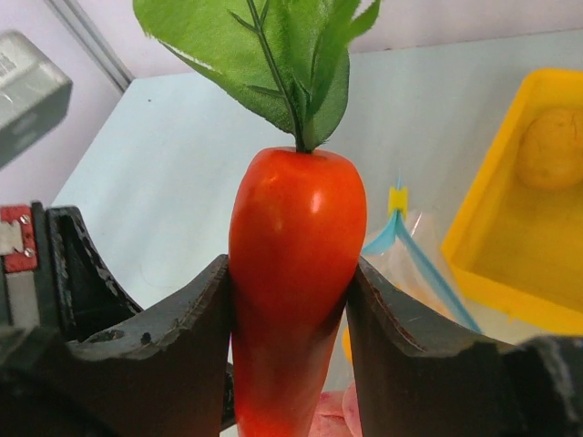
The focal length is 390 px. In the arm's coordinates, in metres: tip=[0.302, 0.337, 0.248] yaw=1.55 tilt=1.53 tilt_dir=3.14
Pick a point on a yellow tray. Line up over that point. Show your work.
Yellow tray: at (560, 255)
Going straight down, the gripper lands at: (290, 265)
Gap right in the image ~ 0.161 m
Gap up in the image ~ 0.103 m
Image right, in the arm's axes = (cos(yaw), sin(yaw)) = (cos(1.55), sin(1.55)) = (0.021, 1.000)
Image up, in the arm's axes = (-sin(yaw), cos(yaw)) = (-1.000, 0.021)
Move = gap right * image right + gap up * image up = 0.161 * (0.021, 1.000) + 0.103 * (-1.000, 0.021) = (-0.100, 0.163) m
Goal = tip + move = (0.302, 0.337) + (-0.100, 0.163) = (0.202, 0.500) m
Distance to move = sqrt((-0.100)**2 + 0.163**2) = 0.191 m
Lined up already (within 0.02 m)? 0.191 >= 0.02, so no
